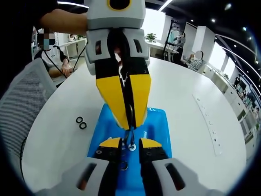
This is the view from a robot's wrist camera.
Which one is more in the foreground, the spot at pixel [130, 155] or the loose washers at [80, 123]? The spot at pixel [130, 155]
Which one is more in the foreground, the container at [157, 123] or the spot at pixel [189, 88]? The container at [157, 123]
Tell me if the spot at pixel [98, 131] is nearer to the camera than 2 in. No
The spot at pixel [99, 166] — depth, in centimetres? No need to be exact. 5 cm
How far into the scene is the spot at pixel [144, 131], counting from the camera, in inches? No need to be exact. 7 in
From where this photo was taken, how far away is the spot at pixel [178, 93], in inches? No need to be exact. 12 in
